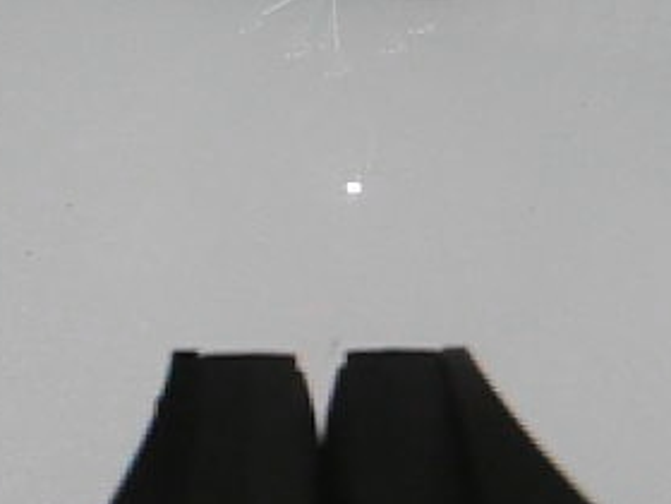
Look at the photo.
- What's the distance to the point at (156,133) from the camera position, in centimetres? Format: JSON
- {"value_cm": 42.9}
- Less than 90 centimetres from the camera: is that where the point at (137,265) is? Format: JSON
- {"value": true}
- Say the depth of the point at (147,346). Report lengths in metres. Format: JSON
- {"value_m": 0.344}
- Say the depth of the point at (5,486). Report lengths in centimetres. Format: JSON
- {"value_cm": 30.0}
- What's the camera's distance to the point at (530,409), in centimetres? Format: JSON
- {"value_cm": 34.6}
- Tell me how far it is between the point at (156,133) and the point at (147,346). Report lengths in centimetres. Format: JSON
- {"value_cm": 11.1}
